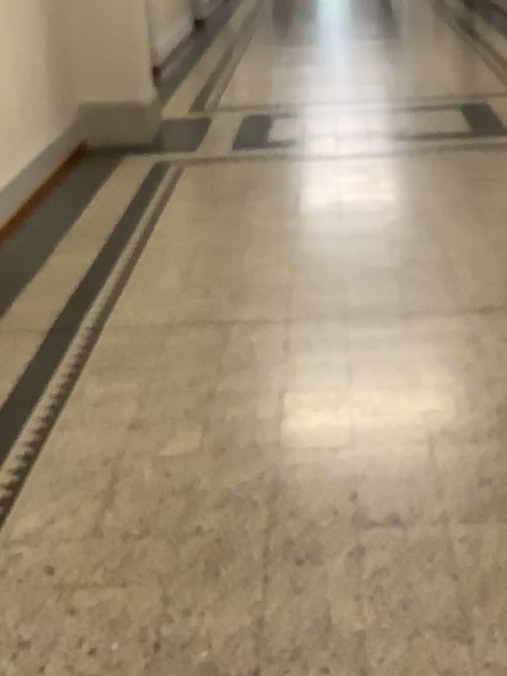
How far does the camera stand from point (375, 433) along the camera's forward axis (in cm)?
334

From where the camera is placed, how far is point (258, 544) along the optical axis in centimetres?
283

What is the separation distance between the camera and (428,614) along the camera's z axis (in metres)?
2.52

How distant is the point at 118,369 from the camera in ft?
12.7

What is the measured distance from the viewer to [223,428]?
11.3 ft

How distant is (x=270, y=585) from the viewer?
2669mm

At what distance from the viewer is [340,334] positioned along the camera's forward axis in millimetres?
4043
